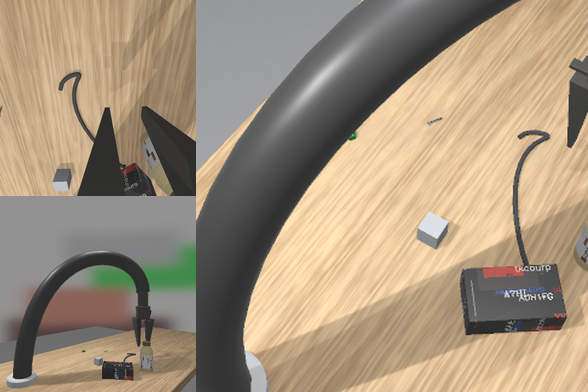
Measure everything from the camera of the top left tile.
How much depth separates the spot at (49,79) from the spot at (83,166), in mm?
67 millimetres
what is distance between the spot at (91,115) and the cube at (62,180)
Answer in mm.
138 millimetres
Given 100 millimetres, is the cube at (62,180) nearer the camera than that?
No
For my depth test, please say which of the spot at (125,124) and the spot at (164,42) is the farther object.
The spot at (125,124)
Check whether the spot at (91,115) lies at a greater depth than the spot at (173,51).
Yes
